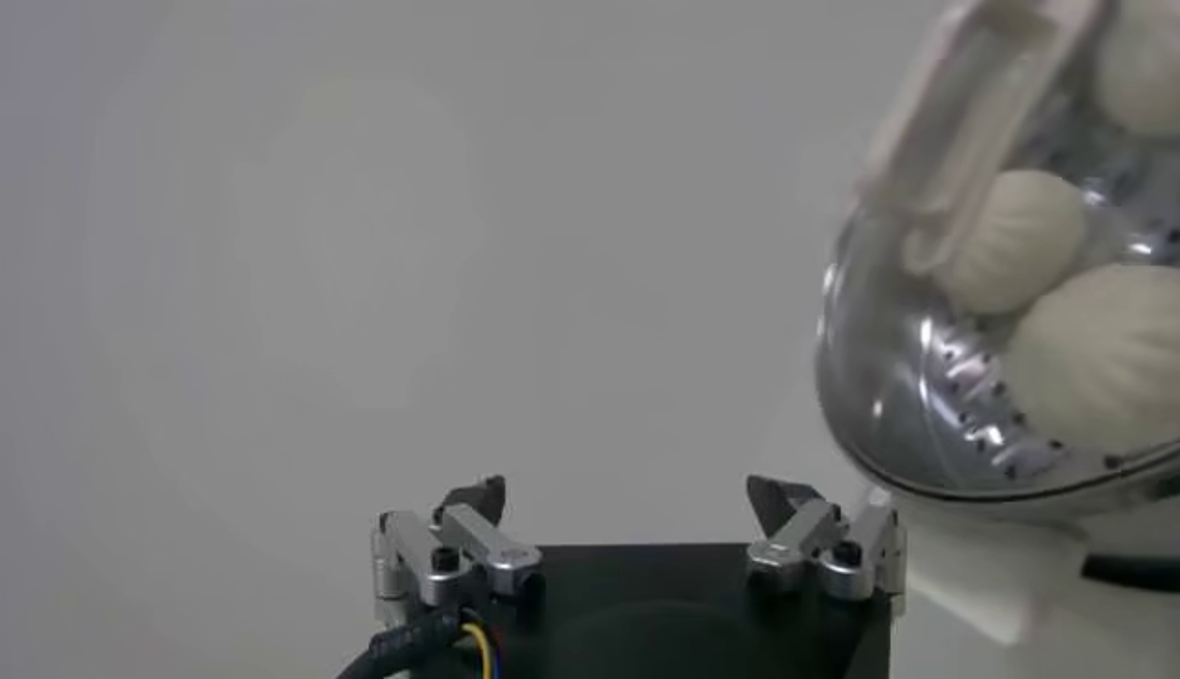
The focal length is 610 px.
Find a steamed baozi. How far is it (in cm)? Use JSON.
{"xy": [1092, 358], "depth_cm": 22.4}
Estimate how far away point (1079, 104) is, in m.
0.339
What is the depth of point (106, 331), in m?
0.536
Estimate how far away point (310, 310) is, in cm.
55.0
